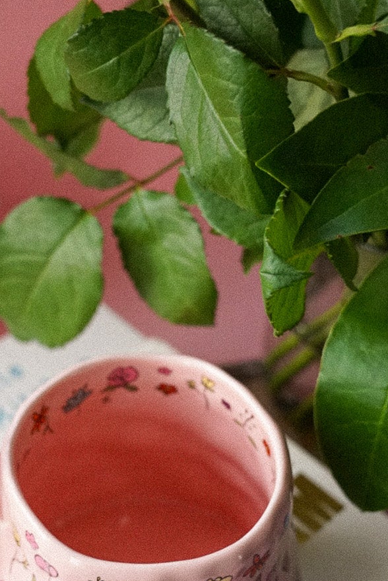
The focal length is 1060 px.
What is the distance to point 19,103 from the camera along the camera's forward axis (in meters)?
0.72

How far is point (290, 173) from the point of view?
333 millimetres

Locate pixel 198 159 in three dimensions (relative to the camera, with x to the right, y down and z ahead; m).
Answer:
(0.00, -0.04, 0.32)

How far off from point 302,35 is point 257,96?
0.38 feet

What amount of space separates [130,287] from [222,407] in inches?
13.1

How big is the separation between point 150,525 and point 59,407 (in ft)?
0.30

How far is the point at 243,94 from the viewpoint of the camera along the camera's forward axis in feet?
1.03

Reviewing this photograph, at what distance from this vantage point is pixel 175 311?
44 centimetres

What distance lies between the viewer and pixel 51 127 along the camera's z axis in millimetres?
438

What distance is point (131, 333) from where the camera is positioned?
0.60 meters

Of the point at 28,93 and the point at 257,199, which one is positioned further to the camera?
the point at 28,93

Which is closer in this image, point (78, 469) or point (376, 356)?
point (376, 356)

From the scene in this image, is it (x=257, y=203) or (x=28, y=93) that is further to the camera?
(x=28, y=93)

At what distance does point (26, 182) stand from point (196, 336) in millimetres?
179

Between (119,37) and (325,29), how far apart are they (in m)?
0.06

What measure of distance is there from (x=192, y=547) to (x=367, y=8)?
0.23 metres

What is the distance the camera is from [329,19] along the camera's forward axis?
35 centimetres

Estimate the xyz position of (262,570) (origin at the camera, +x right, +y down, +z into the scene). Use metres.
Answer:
(0.02, 0.09, 0.35)

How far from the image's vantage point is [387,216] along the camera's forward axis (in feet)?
1.10

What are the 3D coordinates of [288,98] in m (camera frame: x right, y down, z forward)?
(0.03, -0.07, 0.38)

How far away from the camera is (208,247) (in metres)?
0.72
